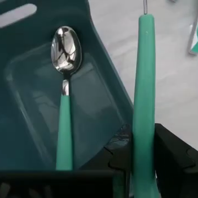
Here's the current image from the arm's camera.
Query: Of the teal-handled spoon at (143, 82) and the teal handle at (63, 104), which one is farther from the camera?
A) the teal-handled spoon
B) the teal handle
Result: B)
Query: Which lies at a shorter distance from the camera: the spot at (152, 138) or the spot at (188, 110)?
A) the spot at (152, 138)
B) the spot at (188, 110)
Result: A)
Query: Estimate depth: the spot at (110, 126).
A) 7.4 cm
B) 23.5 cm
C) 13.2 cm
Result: B)
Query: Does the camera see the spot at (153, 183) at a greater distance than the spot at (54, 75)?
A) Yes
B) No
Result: B)
